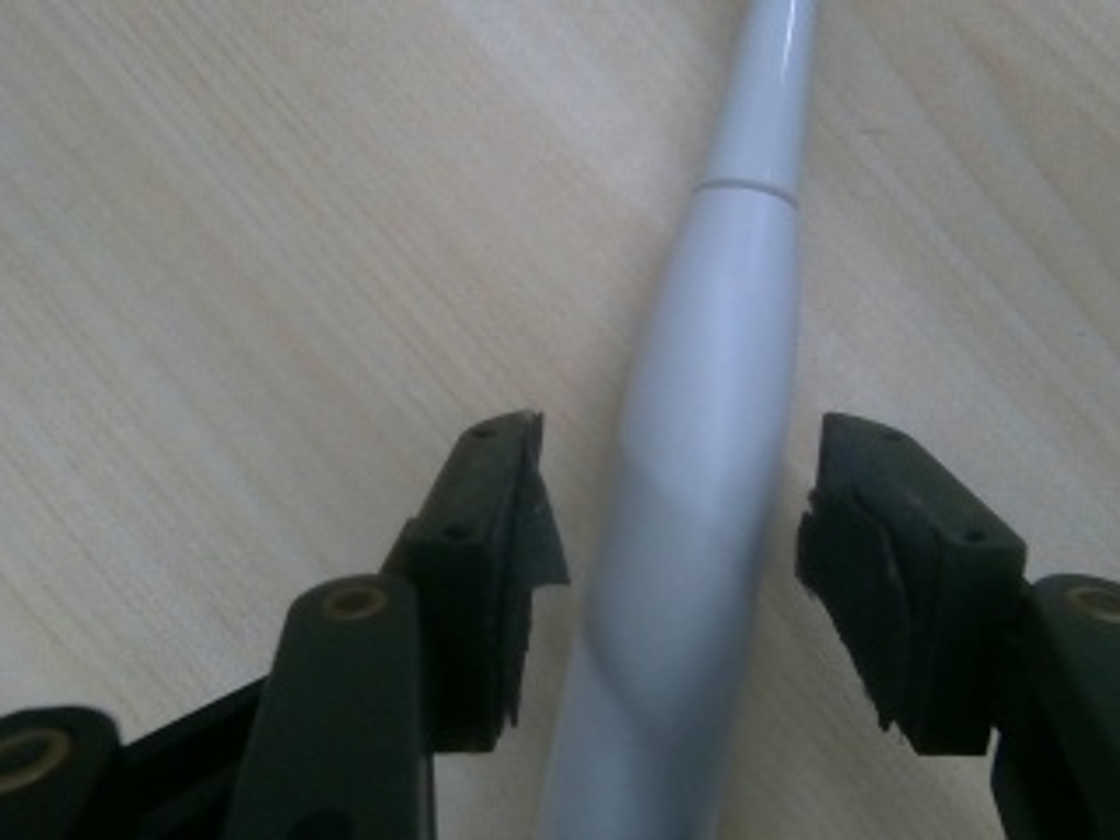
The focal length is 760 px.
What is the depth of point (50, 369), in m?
0.132
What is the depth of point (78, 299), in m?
0.133
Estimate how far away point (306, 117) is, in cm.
13.4
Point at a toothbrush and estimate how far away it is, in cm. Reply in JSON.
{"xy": [638, 761], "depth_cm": 9.2}
